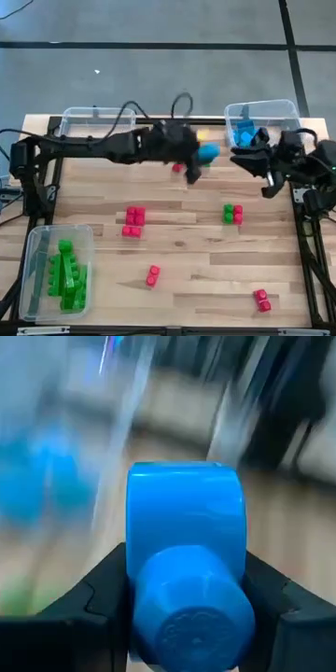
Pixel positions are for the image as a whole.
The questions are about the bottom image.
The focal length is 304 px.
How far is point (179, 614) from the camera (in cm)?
6.2
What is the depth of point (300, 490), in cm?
46.8
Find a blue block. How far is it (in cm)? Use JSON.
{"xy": [186, 560], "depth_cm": 7.2}
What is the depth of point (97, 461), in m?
0.444
